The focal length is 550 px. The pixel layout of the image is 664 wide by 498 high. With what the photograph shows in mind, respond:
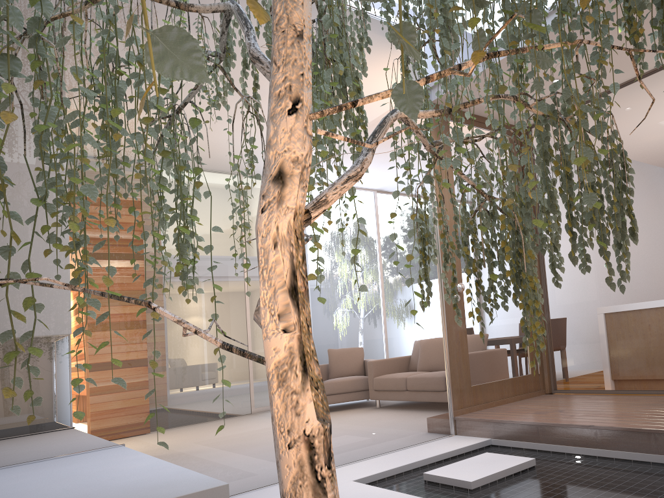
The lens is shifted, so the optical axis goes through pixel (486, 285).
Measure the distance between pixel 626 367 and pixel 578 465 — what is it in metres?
1.45

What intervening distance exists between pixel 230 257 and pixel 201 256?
0.50ft

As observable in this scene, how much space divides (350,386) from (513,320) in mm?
1647

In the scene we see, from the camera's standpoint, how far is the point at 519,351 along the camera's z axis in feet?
15.4

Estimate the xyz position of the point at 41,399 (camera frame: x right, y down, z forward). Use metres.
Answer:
(-1.07, 0.28, 1.32)

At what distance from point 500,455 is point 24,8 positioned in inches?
133

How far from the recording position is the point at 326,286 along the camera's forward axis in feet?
11.6

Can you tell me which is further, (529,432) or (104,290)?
(529,432)

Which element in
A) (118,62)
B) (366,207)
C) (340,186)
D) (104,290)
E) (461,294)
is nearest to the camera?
(340,186)

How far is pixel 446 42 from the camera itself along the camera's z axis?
109cm

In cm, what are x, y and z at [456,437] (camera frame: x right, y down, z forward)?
(-19, 112, 402)

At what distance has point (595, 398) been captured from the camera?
4.28m

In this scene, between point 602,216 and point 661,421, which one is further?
point 661,421

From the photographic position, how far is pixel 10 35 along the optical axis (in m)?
1.00

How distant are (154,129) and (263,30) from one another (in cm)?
264

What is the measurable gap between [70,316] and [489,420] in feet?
8.20

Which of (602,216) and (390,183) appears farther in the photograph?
(390,183)

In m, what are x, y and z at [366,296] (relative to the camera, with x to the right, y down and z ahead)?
(-0.81, 0.07, 3.72)

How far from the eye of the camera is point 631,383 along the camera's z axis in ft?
14.1

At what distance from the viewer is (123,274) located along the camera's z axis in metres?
2.76

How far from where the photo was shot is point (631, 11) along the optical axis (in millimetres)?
1307

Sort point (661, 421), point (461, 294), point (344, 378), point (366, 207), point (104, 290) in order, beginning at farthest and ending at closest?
point (461, 294) → point (366, 207) → point (344, 378) → point (661, 421) → point (104, 290)

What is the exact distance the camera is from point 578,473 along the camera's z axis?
9.51 ft
